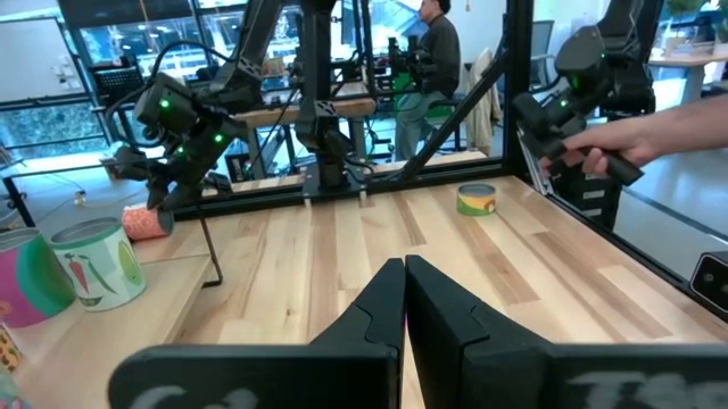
Question: Assess if the spot at [306, 74] is at a larger distance from the camera than the spot at [204, 276]. Format: JSON
Answer: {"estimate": true}

Question: Based on this photo, what's the distance between the spot at [253, 142] and the spot at [282, 96] in cm? Format: JSON
Answer: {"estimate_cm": 36.3}

Question: Which sits further from the lens, the spot at [133, 222] or the spot at [236, 168]? Format: JSON
Answer: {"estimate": "spot at [236, 168]"}

Question: How far from the spot at [236, 168] is the spot at [204, 276] in cm? Format: JSON
Answer: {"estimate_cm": 218.7}

Question: How far off is the spot at [405, 253] from whoever took this picture in cm? Format: JSON
Answer: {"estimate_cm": 51.6}

Question: Give the depth of the spot at [282, 96] relative to the camera. Use cm. Format: JSON
Answer: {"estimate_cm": 210.2}

